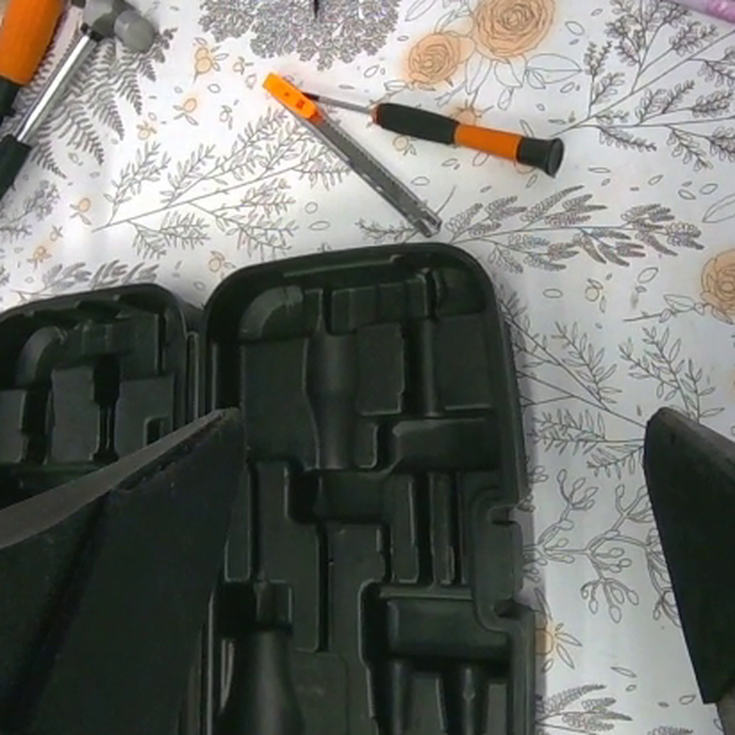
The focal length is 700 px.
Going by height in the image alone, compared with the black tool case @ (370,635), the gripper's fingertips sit higher.
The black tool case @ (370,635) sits 16.7 cm from the gripper's fingertips.
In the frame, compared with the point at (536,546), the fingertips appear higher.
